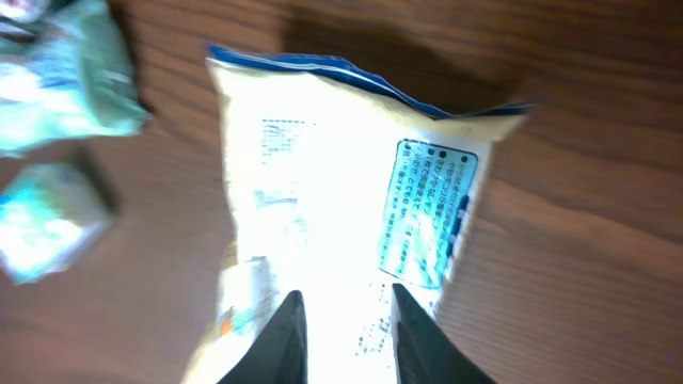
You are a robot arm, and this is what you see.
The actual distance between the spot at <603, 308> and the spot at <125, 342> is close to 302 millimetres.
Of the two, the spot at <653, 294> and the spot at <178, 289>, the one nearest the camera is the spot at <653, 294>.
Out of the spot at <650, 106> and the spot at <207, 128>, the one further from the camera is the spot at <207, 128>.
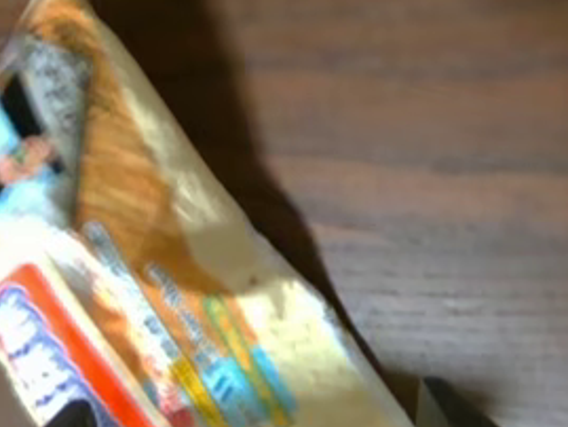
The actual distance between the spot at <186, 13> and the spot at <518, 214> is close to 114 millimetres.
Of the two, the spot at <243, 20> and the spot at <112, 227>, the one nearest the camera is the spot at <112, 227>.
